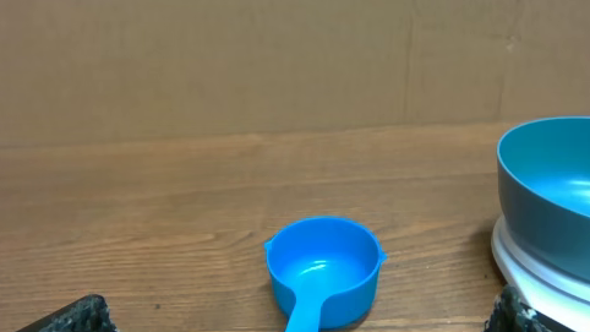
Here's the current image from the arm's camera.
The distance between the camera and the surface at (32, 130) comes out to 64 centimetres.
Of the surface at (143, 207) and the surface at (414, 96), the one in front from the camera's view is the surface at (143, 207).
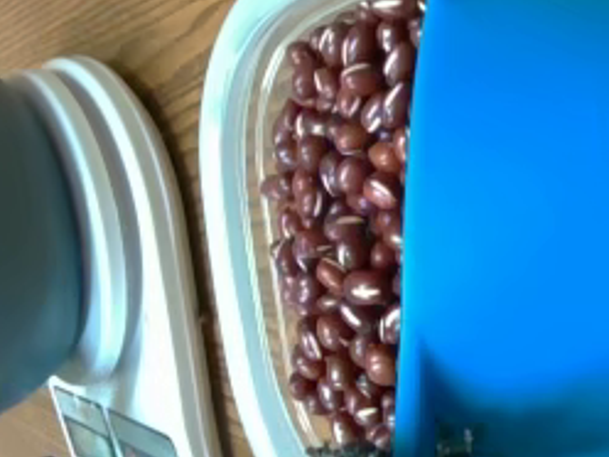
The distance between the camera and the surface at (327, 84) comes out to 14 centimetres.
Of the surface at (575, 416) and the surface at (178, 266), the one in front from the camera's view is the surface at (575, 416).
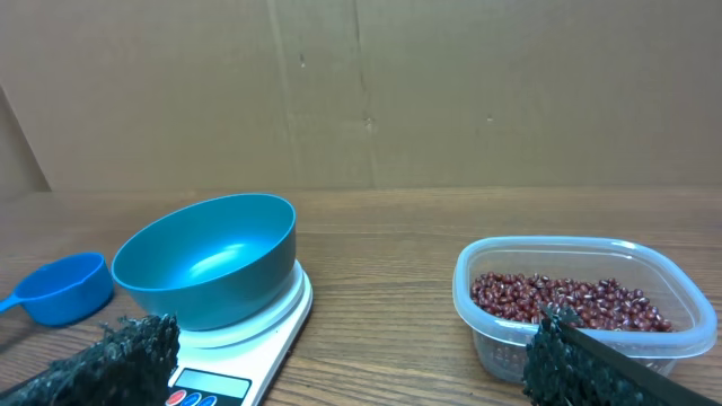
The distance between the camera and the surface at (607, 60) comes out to 49 centimetres.
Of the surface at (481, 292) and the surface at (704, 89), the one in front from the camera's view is the surface at (481, 292).
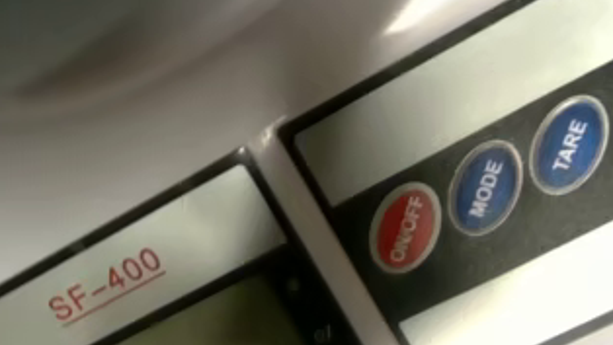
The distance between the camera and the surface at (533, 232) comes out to 10 centimetres.
